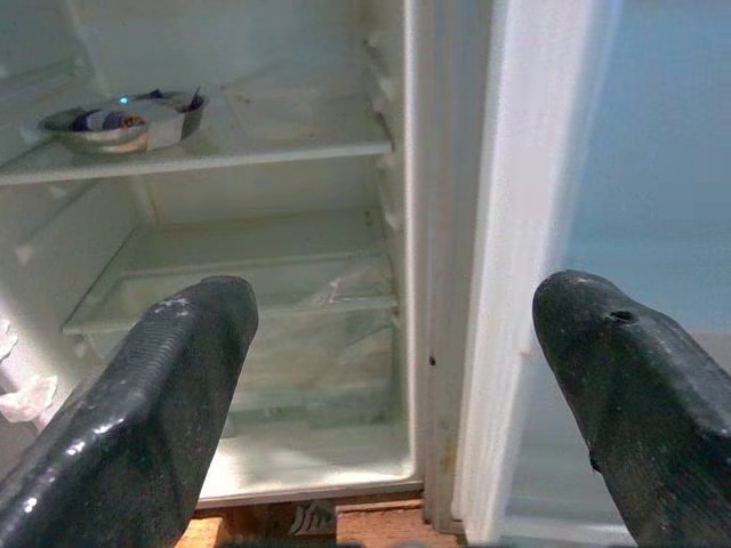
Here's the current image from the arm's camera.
Prompt: Which is further off, point (444, 227) or point (22, 298)? Answer in JSON.
Response: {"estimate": "point (22, 298)"}

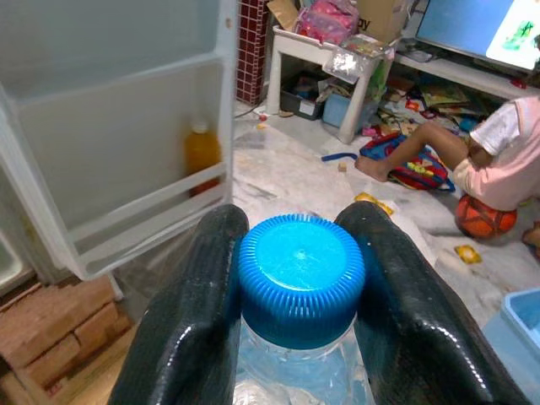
Prompt: Which is further off, point (153, 239) or point (373, 67)? Answer in JSON.
Response: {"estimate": "point (373, 67)"}

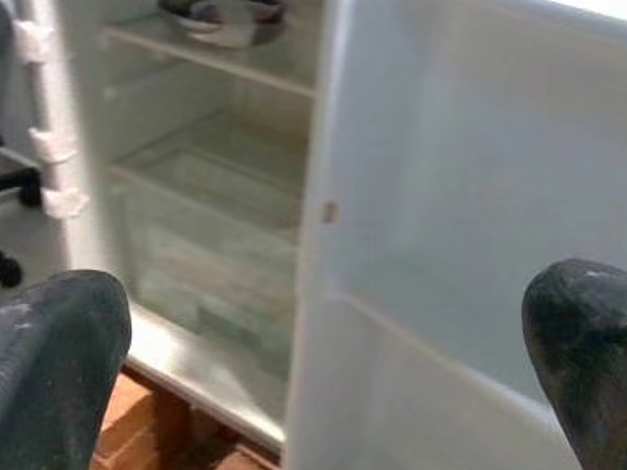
Prompt: Which is further off, the bowl @ (221, 15) or point (369, 400)? Answer in JSON.
Response: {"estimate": "bowl @ (221, 15)"}

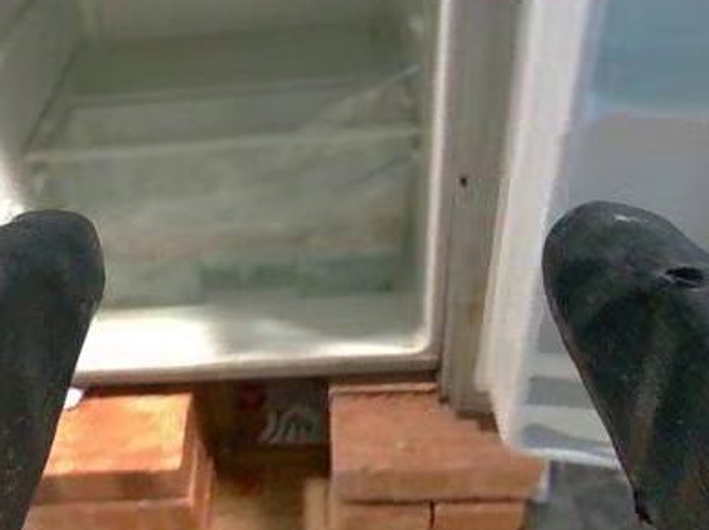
Prompt: Which is further off, point (596, 44) or point (411, 66)? Answer in JSON.
Response: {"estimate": "point (411, 66)"}

